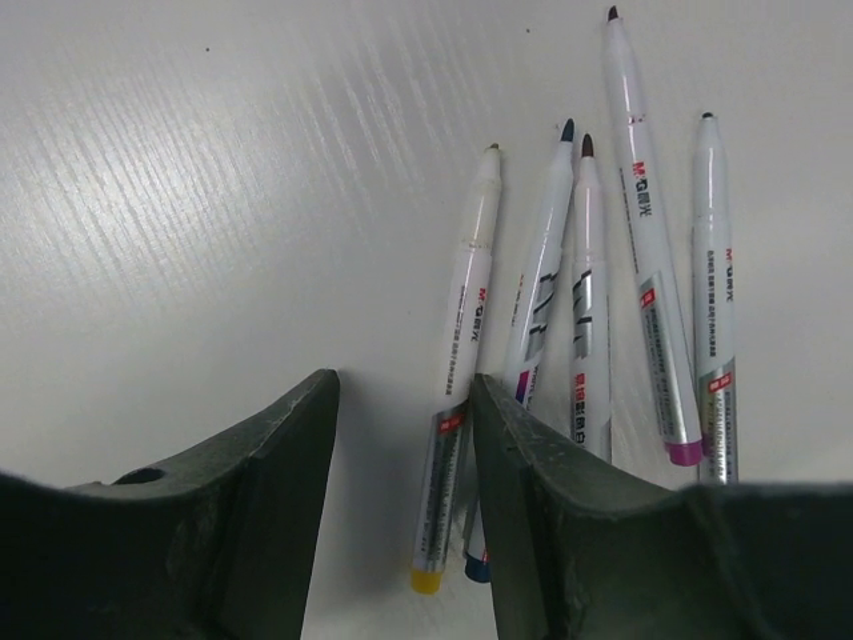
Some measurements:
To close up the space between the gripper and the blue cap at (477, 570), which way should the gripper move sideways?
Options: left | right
right
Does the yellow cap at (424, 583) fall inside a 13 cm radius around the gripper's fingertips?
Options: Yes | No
Yes
